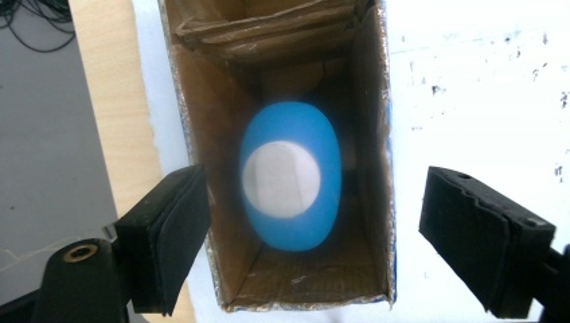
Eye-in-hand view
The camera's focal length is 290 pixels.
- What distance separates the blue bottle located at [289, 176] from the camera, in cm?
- 11.4 cm
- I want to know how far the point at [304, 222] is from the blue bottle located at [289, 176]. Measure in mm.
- 30 mm
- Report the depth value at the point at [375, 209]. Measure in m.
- 0.173 m
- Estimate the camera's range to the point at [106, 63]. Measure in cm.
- 33.0 cm
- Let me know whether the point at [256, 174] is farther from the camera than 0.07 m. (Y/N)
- Y
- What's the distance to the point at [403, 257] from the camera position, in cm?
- 31.1 cm
